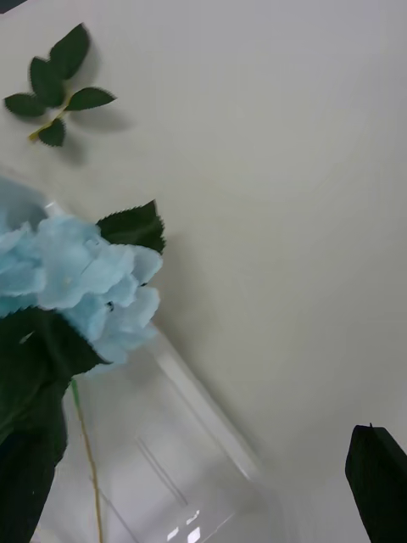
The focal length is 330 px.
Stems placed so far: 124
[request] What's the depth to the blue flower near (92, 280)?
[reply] It's roughly 211 millimeters from the lens.
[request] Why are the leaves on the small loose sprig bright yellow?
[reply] They aren't yellow; they're dark green.
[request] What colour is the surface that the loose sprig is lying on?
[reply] The surface is a pale off-white or light grey.
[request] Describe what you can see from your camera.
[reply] A light blue artificial-looking flower with dark green leaves rests over a clear or whitish container on a pale surface. A small separate sprig of green leaves lies on the surface nearby. Dark gripper parts show at the lower edges of the view.
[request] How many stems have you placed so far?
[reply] 124 stems
